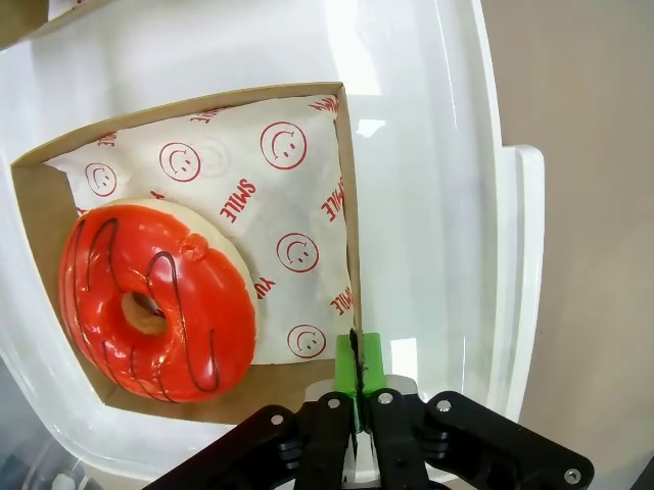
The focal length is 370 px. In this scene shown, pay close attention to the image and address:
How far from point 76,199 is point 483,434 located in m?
0.183

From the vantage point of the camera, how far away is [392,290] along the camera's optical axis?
158 millimetres

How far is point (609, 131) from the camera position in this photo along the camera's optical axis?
0.428ft

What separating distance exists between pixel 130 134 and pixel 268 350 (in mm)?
115

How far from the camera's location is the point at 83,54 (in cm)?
12.3

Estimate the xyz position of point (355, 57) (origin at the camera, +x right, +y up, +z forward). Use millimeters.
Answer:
(11, 71, 124)

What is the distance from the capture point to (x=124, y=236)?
0.120 meters

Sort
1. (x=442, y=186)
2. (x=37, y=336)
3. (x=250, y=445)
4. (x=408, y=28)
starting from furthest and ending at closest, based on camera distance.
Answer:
(x=37, y=336)
(x=442, y=186)
(x=408, y=28)
(x=250, y=445)

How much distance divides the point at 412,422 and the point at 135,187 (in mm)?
138

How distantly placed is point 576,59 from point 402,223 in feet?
0.364

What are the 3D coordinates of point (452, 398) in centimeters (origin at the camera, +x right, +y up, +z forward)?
(3.7, -4.4, 10.0)

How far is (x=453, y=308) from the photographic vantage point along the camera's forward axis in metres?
0.161

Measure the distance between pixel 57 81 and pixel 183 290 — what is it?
0.120 metres

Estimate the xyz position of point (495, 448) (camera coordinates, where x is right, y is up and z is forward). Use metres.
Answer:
(0.044, -0.051, 0.079)

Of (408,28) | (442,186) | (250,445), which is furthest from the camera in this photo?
(442,186)

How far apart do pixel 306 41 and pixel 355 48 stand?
0.061 feet

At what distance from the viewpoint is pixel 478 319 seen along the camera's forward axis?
0.157 meters

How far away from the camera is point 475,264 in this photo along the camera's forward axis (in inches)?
5.85

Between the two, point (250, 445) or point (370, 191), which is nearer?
point (250, 445)

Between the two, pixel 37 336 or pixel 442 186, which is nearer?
pixel 442 186

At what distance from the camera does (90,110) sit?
0.437ft

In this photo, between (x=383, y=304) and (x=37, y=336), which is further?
(x=37, y=336)

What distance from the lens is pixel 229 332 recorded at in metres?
0.133
